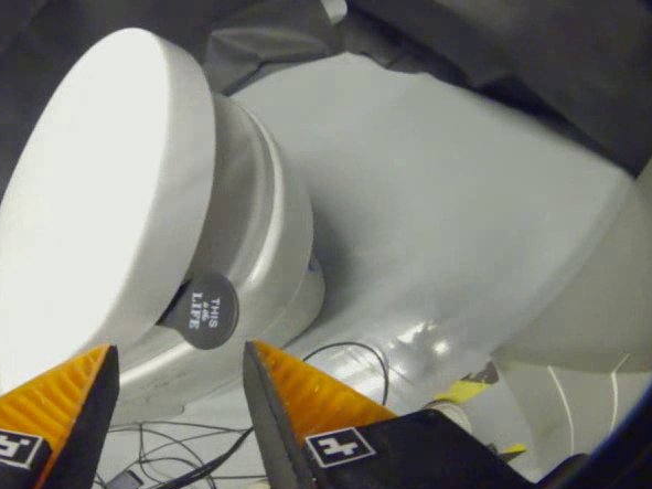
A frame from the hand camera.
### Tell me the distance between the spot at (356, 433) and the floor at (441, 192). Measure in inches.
I get 23.3 inches.

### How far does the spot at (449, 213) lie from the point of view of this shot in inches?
The camera is 23.7 inches from the spot at (449, 213).

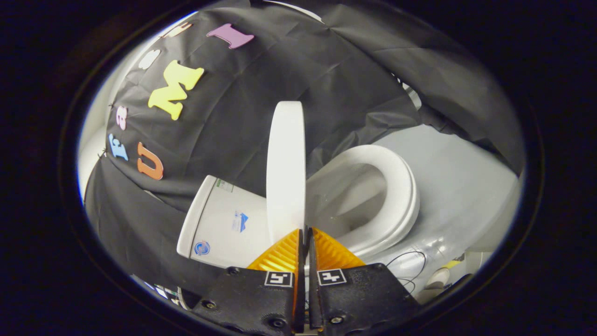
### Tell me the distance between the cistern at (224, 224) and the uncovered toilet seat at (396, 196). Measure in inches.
I get 19.2 inches.

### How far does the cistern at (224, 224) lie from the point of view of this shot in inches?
The camera is 15.9 inches from the cistern at (224, 224).

